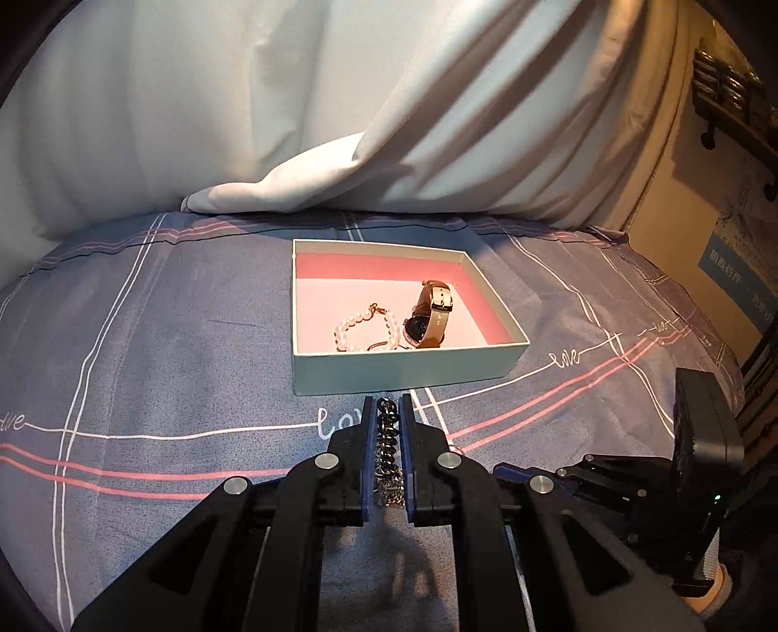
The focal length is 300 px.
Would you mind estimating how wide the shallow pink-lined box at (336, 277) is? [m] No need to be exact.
Around 0.21 m across.
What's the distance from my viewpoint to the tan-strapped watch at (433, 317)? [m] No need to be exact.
Close to 0.25 m.
